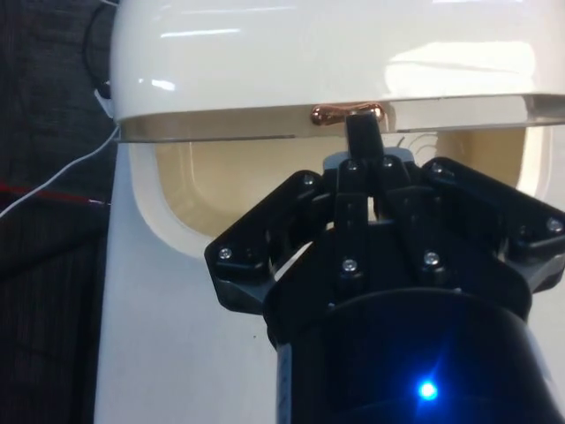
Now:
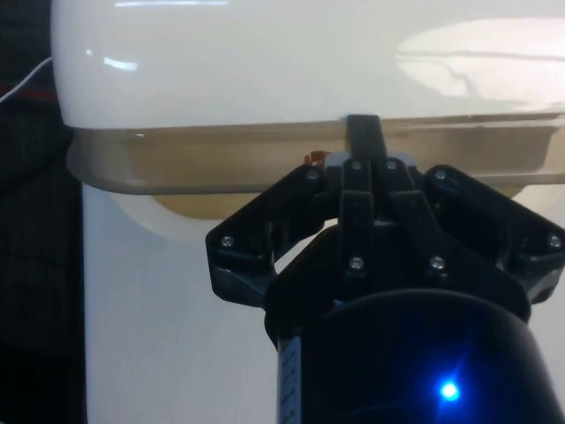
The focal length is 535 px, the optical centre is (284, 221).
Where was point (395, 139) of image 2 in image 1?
[385, 122]
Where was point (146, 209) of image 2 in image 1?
[171, 228]
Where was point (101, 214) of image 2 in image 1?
[123, 262]
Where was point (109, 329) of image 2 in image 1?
[120, 381]
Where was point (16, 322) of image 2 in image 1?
out of view
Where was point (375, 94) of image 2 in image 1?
[367, 87]
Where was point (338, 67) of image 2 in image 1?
[338, 68]
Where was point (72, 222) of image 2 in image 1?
[81, 319]
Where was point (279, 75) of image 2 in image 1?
[292, 73]
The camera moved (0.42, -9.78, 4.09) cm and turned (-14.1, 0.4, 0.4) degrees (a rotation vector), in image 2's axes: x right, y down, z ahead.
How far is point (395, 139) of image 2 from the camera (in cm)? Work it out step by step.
In image 1: (385, 122)
Lens distortion: small
Without the rotation = (385, 122) rotated by (14.1, -0.4, -0.4) degrees = (388, -24)
Disparity in y = -24 − 139 = -163 px
Pixels from centre = -24 − 221 = -245 px
Depth = (focal length × move down − pixels from centre × move ahead) / disparity = (535 × (-9.78) − (-245) × 4.09) / (-163) = (-5232.3 − (-1002.05)) / (-163) = -4230.25 / (-163) = 26.0 cm
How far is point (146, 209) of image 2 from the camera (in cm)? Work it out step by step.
In image 1: (171, 228)
Lens distortion: small
Without the rotation = (171, 228) rotated by (14.1, -0.4, -0.4) degrees = (163, 95)
Disparity in y = 95 − 209 = -114 px
Pixels from centre = 95 − 221 = -126 px
Depth = (focal length × move down − pixels from centre × move ahead) / disparity = (535 × (-9.78) − (-126) × 4.09) / (-114) = (-5232.3 − (-515.34)) / (-114) = -4716.96 / (-114) = 41.4 cm
